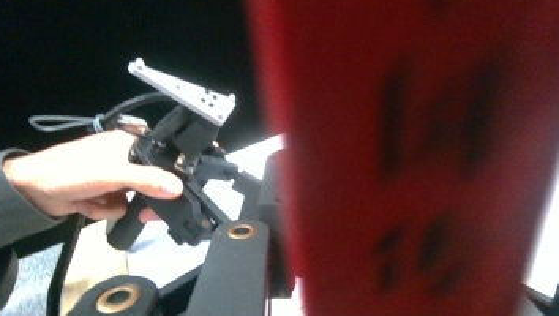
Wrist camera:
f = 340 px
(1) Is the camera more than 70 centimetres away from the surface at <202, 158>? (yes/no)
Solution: No.
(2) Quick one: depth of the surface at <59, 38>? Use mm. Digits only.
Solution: 826
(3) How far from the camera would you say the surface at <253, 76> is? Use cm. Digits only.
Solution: 110.3
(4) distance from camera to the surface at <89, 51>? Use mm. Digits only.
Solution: 861
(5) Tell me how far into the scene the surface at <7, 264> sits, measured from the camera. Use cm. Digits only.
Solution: 26.4
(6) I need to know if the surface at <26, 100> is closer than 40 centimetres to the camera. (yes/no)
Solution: No.
